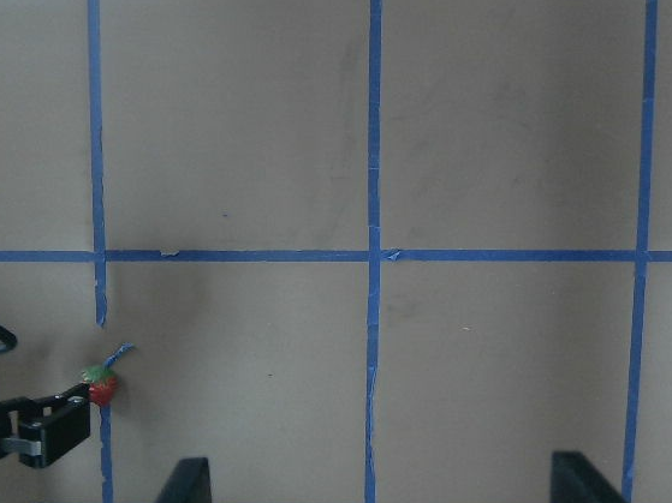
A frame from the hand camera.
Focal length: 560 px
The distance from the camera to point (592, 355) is 50 centimeters.
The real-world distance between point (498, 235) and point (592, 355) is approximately 14 centimeters.
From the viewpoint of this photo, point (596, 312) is 50 centimeters away.
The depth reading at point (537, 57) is 49 centimeters.
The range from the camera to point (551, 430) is 50 centimeters.
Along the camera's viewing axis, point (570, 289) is 50 centimeters out.
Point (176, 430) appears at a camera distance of 50 centimeters.
